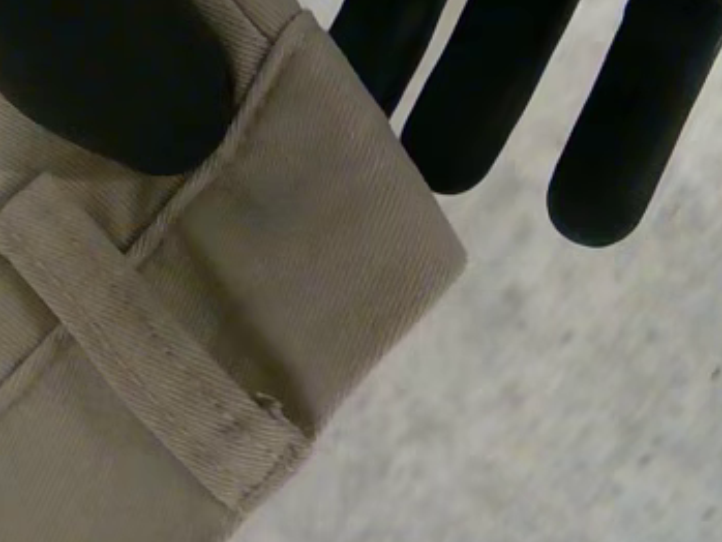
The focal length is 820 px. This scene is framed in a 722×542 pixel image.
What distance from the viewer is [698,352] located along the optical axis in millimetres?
565

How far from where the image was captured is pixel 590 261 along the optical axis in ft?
1.93

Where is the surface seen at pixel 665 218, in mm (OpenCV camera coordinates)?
(215, -38, 580)

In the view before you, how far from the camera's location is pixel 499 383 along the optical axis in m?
0.59

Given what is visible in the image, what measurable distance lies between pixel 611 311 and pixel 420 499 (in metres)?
0.19

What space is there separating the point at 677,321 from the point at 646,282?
0.03m

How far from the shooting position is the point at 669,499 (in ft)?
1.84

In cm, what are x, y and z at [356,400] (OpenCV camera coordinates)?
(-0.3, 9.6, 61.7)

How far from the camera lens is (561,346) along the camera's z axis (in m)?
0.59

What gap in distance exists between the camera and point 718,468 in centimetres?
55.5

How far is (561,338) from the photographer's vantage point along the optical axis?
58.8 centimetres

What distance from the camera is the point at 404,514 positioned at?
0.60 meters

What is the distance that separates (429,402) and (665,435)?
162mm

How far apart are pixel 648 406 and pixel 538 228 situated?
0.473ft

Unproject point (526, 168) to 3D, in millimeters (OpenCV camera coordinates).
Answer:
(123, -77, 607)

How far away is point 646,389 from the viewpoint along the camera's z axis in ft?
1.87
